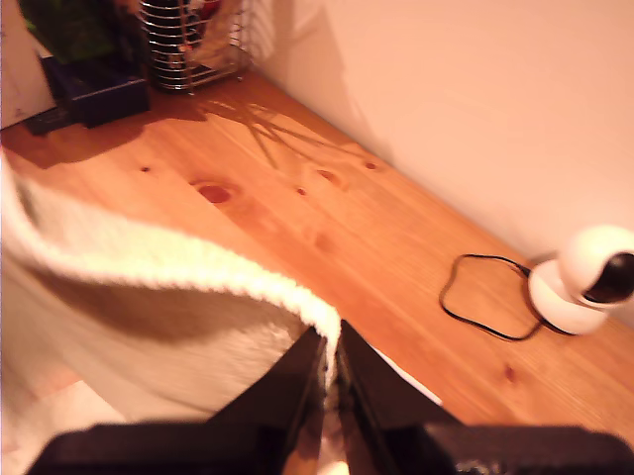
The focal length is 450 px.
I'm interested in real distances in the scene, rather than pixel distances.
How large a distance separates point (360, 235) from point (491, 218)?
0.556ft

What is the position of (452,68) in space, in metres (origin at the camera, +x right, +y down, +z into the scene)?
(0.142, -0.186, 0.498)

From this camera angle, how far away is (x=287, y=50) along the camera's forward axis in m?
0.667

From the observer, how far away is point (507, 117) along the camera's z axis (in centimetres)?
48.1

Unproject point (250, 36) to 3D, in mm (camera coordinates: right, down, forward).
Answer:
(-110, -305, 685)

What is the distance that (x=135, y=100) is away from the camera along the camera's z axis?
0.602 meters

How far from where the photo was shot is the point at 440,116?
1.775 feet

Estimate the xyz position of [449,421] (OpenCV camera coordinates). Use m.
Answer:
(0.022, 0.032, 0.078)

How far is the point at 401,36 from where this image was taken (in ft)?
1.713

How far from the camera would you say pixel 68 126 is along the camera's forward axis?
585 millimetres

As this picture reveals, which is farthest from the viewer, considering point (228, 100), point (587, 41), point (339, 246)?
point (228, 100)

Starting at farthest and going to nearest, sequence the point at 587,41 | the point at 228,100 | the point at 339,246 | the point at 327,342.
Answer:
the point at 228,100, the point at 339,246, the point at 587,41, the point at 327,342

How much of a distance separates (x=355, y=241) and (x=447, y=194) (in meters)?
0.155

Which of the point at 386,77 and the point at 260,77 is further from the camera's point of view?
the point at 260,77

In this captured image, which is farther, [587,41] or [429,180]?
[429,180]

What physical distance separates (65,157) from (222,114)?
0.687 feet

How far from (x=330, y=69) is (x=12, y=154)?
0.413 meters

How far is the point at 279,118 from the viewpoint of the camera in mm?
659

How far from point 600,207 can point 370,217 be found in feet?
0.791

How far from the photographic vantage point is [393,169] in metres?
0.617

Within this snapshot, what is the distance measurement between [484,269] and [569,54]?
234mm

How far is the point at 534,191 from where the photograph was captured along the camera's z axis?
50.3cm

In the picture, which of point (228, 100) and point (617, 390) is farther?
point (228, 100)
